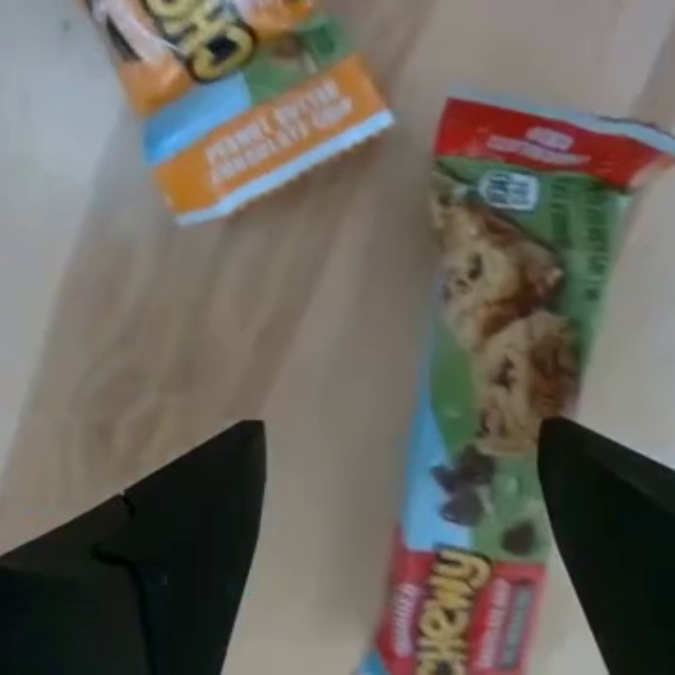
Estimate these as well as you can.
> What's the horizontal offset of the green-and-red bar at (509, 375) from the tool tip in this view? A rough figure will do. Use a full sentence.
Measured left/right from the fingertips, the green-and-red bar at (509, 375) sits 2 cm right.
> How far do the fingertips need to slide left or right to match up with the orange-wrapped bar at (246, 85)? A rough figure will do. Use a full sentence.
The TCP must translate sideways to align with the orange-wrapped bar at (246, 85), by 3 cm left.
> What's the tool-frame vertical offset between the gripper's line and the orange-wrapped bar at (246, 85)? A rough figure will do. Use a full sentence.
Aligning the fingers with the orange-wrapped bar at (246, 85), as seen in the wrist camera, takes a vertical move of 6 cm up.
